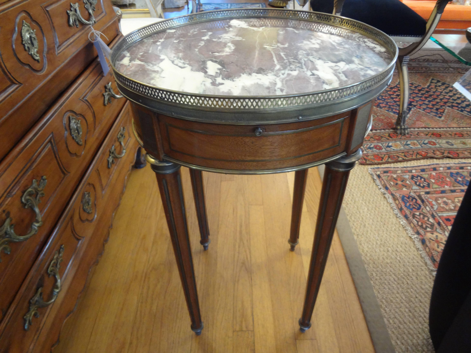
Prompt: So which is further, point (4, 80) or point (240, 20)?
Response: Point (240, 20) is further.

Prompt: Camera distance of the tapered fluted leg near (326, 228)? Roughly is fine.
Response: Around 97 centimeters.

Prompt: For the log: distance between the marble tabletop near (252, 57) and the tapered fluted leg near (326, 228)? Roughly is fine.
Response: That's roughly 42 centimeters.

